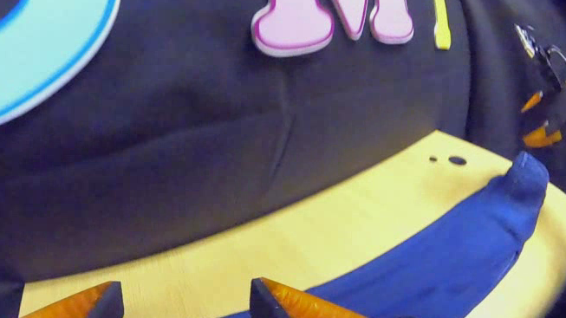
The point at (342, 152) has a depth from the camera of 0.450m.
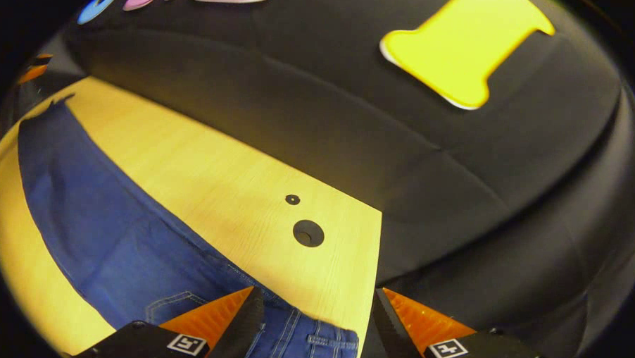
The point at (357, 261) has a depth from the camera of 0.331m.
